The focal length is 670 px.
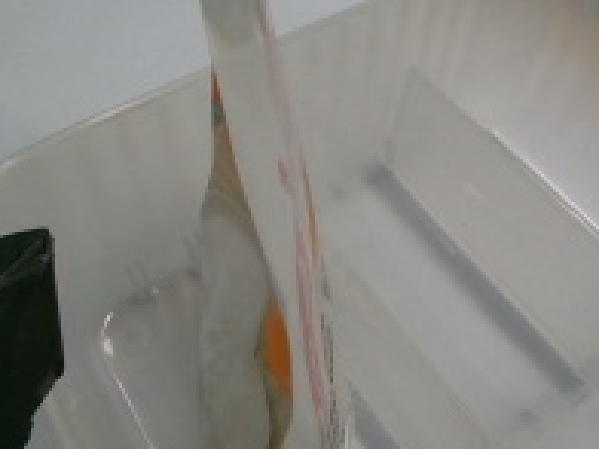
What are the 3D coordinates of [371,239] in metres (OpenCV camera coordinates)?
(0.031, 0.007, 0.286)

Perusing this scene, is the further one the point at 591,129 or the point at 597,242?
the point at 591,129

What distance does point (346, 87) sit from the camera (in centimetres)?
25.3

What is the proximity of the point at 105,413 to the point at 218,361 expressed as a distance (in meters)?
0.078

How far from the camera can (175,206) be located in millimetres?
242

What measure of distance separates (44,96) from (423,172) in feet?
0.619

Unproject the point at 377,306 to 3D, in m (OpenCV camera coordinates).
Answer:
(0.031, 0.033, 0.269)

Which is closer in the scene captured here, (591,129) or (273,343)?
(273,343)

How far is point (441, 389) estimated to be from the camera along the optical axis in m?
0.252

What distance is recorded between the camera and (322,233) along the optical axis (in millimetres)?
291

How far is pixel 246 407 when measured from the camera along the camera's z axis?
179 millimetres

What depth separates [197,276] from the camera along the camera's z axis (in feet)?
0.889

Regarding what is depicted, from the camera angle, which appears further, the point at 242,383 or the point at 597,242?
the point at 597,242

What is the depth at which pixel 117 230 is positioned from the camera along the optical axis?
0.761ft

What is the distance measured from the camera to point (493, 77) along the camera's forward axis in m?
0.294

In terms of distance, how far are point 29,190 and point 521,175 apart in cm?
16.5

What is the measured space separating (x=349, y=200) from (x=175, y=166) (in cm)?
9.5
